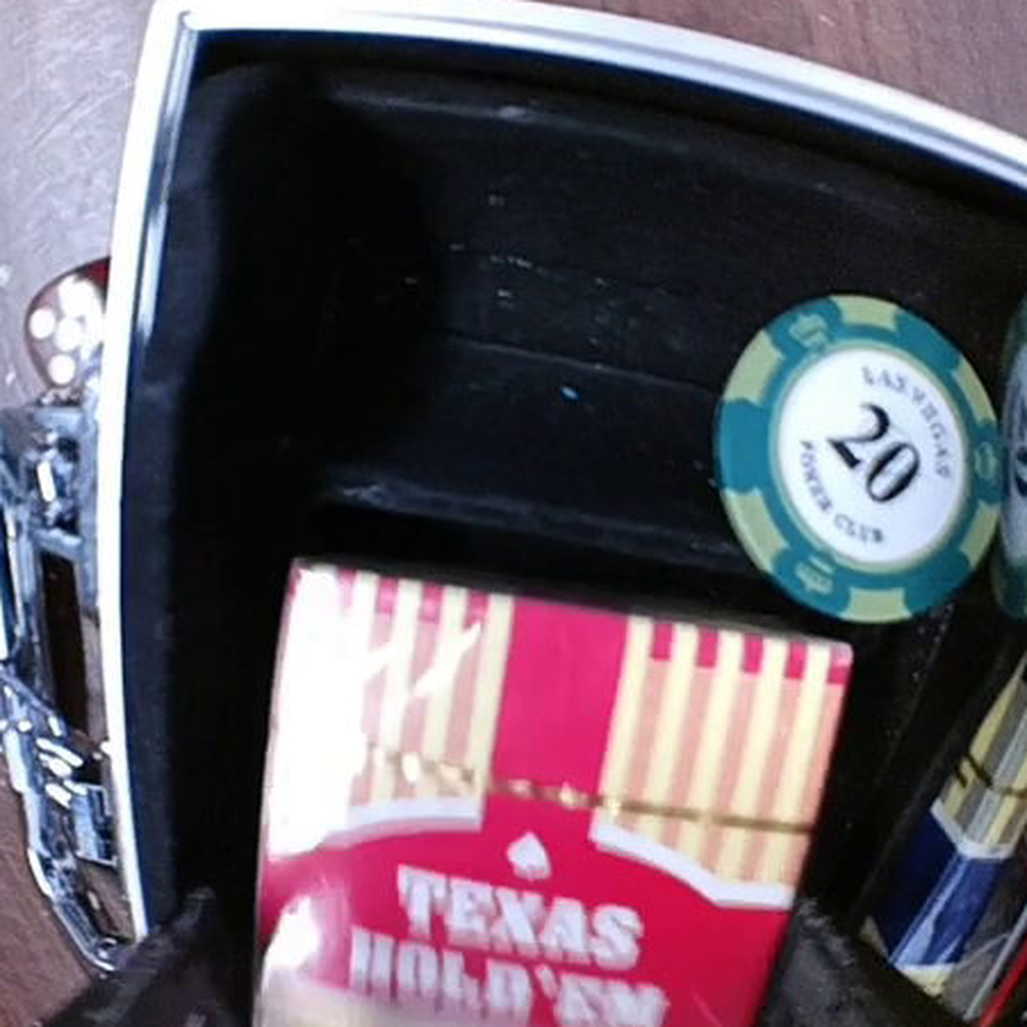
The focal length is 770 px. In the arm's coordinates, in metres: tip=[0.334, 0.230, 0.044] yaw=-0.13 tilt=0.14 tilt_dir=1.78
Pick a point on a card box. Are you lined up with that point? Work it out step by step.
Card box: at (540, 832)
Going straight down, the gripper lands at: (494, 941)
Offset right in the image ≈ 0.005 m
Offset up in the image ≈ 0.028 m
Image right, in the arm's axes = (cos(yaw), sin(yaw)) = (cos(-0.13), sin(-0.13)) = (0.992, -0.130)
Image up, in the arm's axes = (-sin(yaw), cos(yaw)) = (0.130, 0.992)
Move = offset right · image right + offset up · image up = 0.005 · (0.992, -0.130) + 0.028 · (0.130, 0.992) = (0.009, 0.027) m
Goal = tip + move = (0.334, 0.230) + (0.009, 0.027) = (0.343, 0.257) m
Distance to move = √(0.009² + 0.027²) = 0.028 m
Lined up (within 0.02 m)? 0.028 ≥ 0.02, so no
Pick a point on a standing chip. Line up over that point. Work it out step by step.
Standing chip: at (859, 454)
Going straight down, the gripper lands at: (494, 941)
Offset right in the image ≈ 0.043 m
Offset up in the image ≈ 0.062 m
Image right, in the arm's axes = (cos(yaw), sin(yaw)) = (cos(-0.13), sin(-0.13)) = (0.992, -0.130)
Image up, in the arm's axes = (-sin(yaw), cos(yaw)) = (0.130, 0.992)
Move = offset right · image right + offset up · image up = 0.043 · (0.992, -0.130) + 0.062 · (0.130, 0.992) = (0.051, 0.056) m
Goal = tip + move = (0.334, 0.230) + (0.051, 0.056) = (0.385, 0.286) m
Distance to move = √(0.051² + 0.056²) = 0.076 m
Lined up before the move (within 0.02 m)? 0.076 ≥ 0.02, so no
